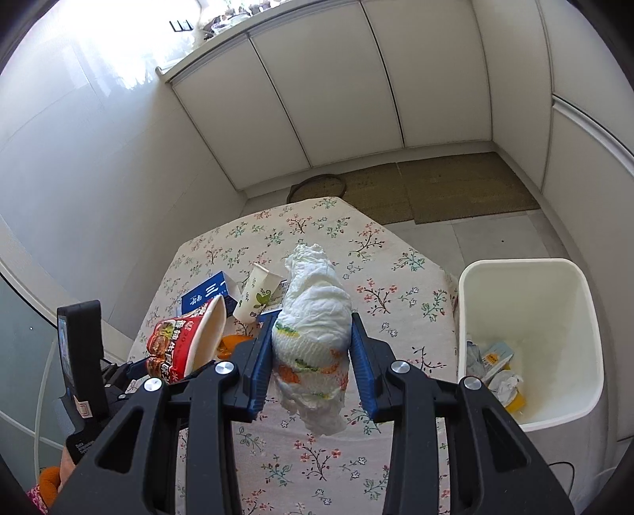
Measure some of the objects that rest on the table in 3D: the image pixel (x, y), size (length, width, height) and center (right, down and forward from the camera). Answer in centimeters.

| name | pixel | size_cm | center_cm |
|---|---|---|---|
| white paper cup | [261, 283] | [7.6, 4.4, 6.6] | [-7.7, 6.3, 32.9] |

